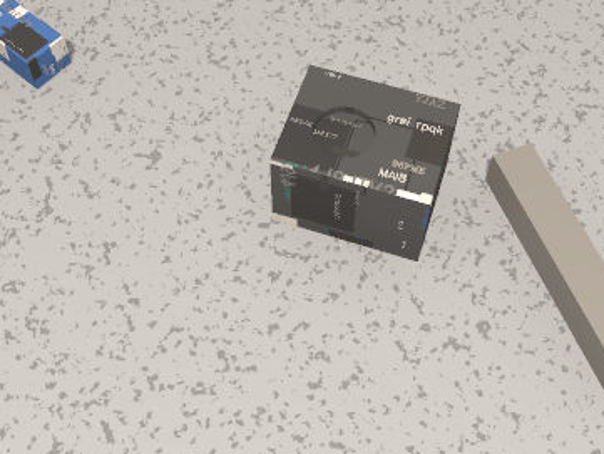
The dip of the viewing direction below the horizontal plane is 60 degrees.
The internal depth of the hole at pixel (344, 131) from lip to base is 0.4 cm.
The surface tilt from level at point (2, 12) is 0 degrees.
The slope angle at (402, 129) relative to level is 0 degrees.
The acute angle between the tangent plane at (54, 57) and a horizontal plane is 90 degrees.
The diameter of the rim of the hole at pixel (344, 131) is 2.7 cm.
